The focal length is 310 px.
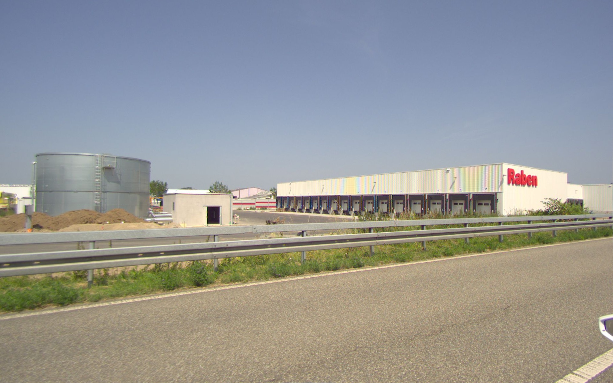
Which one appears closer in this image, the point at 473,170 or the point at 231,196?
the point at 231,196

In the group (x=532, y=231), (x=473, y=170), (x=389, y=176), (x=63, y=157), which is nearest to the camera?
(x=532, y=231)

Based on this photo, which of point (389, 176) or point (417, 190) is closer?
point (417, 190)

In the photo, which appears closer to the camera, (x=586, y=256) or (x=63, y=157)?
(x=586, y=256)

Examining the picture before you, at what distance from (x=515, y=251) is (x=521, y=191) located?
49.9 m

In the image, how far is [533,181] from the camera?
52068mm

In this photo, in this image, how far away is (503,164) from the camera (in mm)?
46334

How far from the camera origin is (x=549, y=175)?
56.1m

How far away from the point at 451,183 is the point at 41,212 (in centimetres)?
5257

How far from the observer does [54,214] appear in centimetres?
2476

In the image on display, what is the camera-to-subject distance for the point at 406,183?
59721 millimetres

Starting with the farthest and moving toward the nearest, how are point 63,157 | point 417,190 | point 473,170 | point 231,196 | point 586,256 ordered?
point 417,190 > point 473,170 > point 231,196 > point 63,157 > point 586,256

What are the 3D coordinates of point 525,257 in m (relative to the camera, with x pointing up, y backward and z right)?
(-1.51, -7.78, 5.35)

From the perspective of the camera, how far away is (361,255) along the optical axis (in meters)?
7.49

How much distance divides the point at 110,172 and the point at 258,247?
1289 inches

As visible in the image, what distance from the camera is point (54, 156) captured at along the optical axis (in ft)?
101

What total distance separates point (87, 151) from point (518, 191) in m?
57.8

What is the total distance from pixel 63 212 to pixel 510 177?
54.8 meters

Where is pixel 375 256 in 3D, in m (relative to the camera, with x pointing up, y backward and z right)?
(-1.42, -7.41, 1.58)

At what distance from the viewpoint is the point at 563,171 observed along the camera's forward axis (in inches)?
2354

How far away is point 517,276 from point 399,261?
2213mm

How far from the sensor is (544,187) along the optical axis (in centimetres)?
5490

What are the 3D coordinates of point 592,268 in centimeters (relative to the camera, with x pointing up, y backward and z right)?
(-154, -672, 607)
